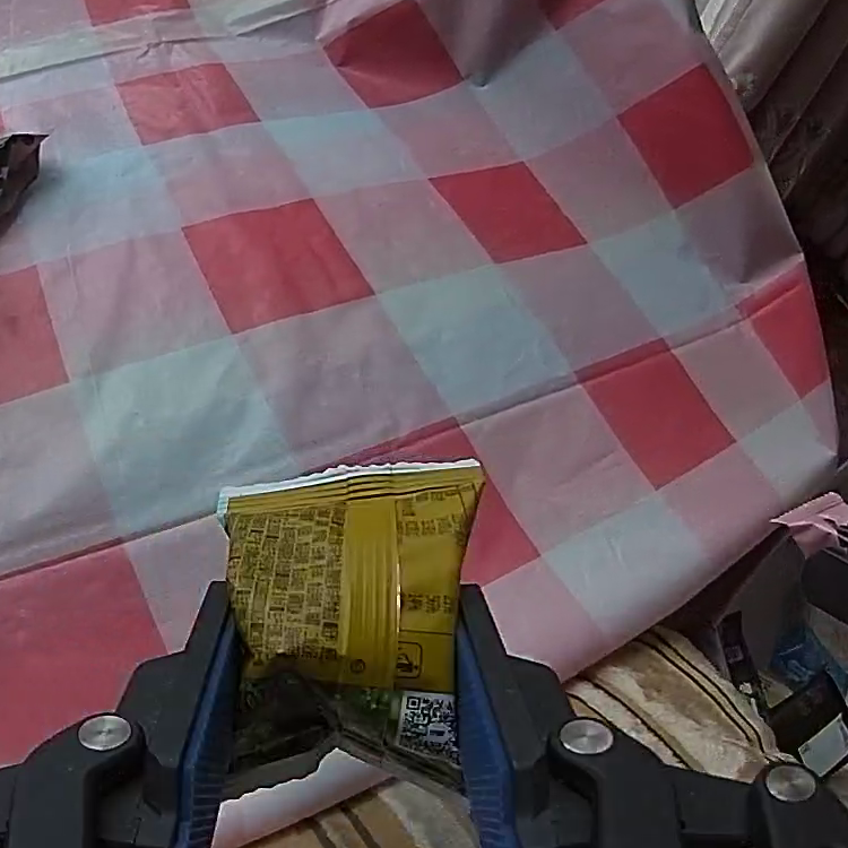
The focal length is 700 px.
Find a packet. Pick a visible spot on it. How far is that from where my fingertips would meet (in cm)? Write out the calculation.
Where the fingertips would meet: at (339, 604), depth: about 13.1 cm
Packet: at (343, 562), depth: about 10.9 cm
Ahead = object depth - fingertip depth = 10.9 - 13.1 = -2.2 cm
Right of the fingertips: about 0.1 cm
Down from the fingertips: about -1.3 cm
Straight-line distance = sqrt(ahead^2 + right^2 + down^2) = sqrt((-2.2)^2 + 0.1^2 + (-1.3)^2) = 2.6 cm
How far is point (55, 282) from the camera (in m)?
0.230
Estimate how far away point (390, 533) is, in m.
0.112
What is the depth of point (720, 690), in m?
0.190
